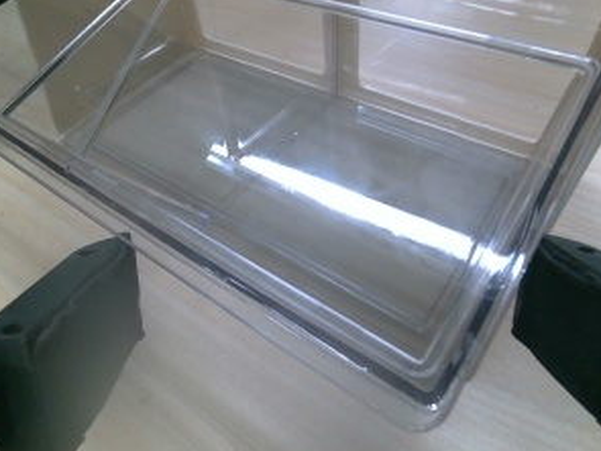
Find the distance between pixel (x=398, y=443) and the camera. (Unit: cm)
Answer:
15.7 centimeters
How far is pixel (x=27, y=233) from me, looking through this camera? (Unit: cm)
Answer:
23.6 centimeters
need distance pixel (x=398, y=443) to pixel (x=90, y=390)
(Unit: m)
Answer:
0.120 meters
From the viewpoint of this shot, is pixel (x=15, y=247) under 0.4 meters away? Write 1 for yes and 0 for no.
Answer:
1
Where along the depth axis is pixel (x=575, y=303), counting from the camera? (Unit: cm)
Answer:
8.0 centimeters
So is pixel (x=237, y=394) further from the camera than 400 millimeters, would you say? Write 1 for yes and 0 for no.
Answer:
0
